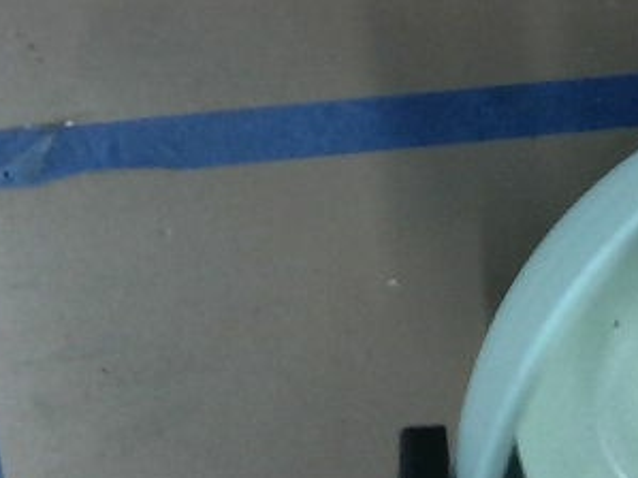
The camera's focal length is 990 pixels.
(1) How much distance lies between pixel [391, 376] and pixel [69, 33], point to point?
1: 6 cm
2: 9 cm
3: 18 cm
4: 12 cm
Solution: 2: 9 cm
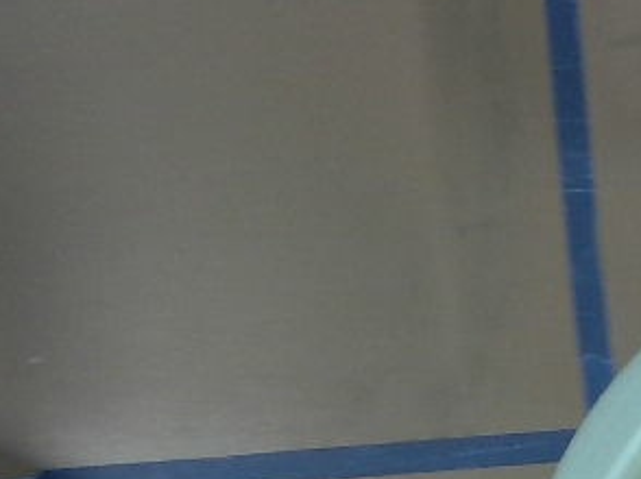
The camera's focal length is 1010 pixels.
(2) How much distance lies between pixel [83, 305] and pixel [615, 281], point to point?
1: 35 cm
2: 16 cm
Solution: 2: 16 cm
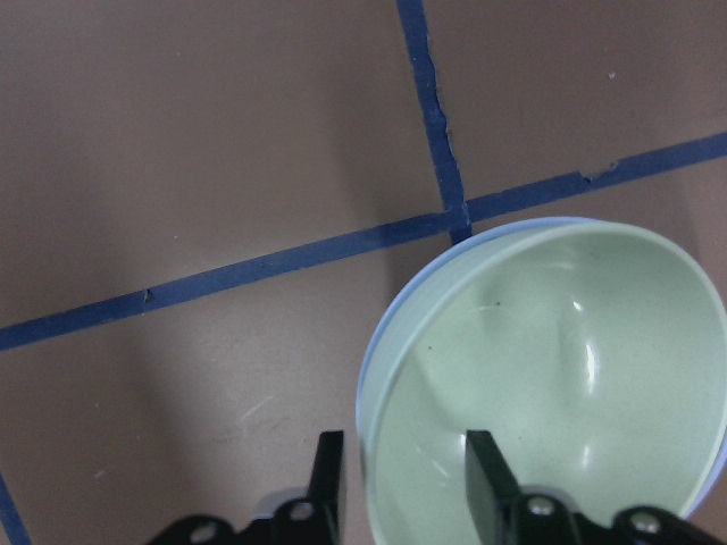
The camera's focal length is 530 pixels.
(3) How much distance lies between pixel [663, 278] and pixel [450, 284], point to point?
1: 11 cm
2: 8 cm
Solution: 2: 8 cm
